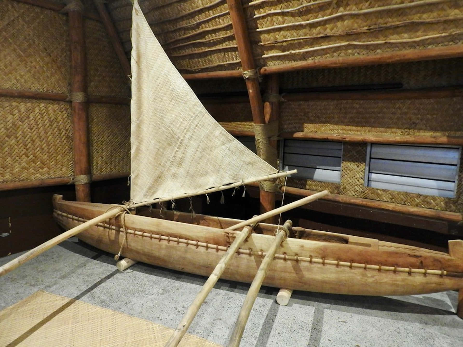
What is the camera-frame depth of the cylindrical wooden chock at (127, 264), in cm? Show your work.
Edges: (118, 270), (135, 261)
True size across the line of sight ≈ 18.2 cm
Apparent size = √((135 − 118)² + (270 − 261)²) = 19 px
Focal length ≈ 290 px
Distance from the camera = focal length × true size ÷ apparent size = 290 × 18.2 ÷ 19 = 277.8 cm
